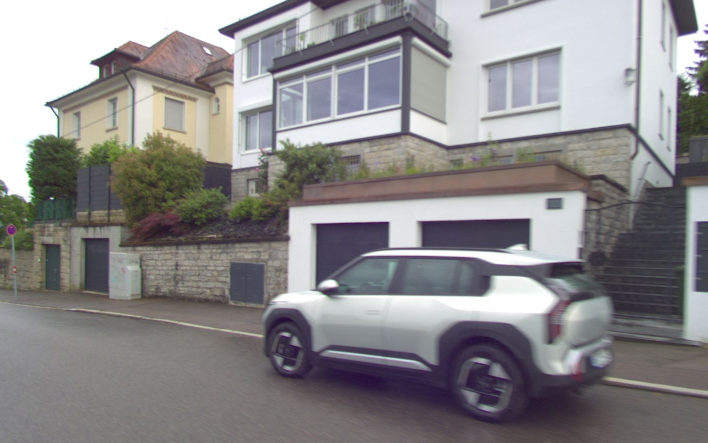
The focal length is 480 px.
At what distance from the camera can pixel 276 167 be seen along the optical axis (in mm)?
17750

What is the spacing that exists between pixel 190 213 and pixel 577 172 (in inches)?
462

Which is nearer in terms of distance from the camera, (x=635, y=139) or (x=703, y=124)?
(x=635, y=139)

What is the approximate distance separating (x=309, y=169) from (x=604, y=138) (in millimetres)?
8171

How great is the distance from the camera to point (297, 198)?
13483 mm

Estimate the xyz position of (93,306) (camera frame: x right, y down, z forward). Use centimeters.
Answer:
(-847, 270, 1569)

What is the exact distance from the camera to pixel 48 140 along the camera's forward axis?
2486 centimetres

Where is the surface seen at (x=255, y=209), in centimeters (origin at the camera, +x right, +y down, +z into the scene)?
(-295, -32, 1447)

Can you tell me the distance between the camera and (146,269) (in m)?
17.1

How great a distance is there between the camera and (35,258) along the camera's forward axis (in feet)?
77.6

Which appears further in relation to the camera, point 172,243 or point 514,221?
point 172,243

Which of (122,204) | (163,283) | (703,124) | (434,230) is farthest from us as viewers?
(703,124)

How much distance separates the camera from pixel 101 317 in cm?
1300

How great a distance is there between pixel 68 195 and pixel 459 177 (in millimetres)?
22518

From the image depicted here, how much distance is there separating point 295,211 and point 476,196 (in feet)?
16.6

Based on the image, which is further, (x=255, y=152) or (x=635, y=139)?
(x=255, y=152)

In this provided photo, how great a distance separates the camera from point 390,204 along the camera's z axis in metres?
10.6

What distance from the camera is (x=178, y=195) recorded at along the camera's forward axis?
59.3 ft

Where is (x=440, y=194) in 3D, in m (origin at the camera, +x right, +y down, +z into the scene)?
(1.76, -0.54, 9.77)

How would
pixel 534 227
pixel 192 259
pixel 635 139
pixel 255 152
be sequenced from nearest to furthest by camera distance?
pixel 534 227, pixel 635 139, pixel 192 259, pixel 255 152

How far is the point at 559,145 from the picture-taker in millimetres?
13812

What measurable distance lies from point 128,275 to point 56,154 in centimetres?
1222

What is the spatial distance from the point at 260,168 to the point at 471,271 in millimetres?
17281
